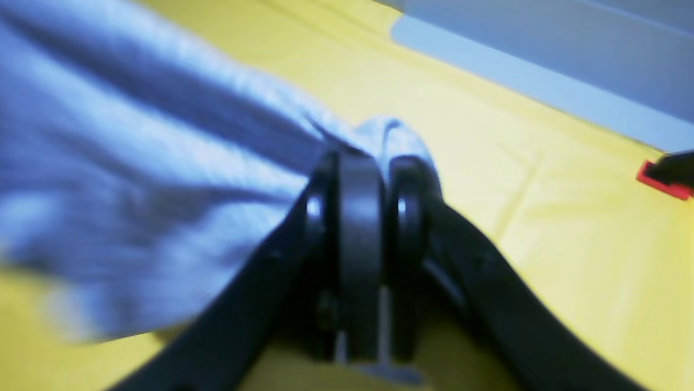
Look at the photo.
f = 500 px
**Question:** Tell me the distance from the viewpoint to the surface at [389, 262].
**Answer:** about 9.6 centimetres

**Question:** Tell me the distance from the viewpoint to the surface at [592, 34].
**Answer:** about 56.5 centimetres

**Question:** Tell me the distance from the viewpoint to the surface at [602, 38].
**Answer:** about 55.9 centimetres

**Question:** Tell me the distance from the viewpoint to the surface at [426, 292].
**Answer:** about 9.1 centimetres

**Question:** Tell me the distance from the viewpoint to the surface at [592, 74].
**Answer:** about 60.1 centimetres

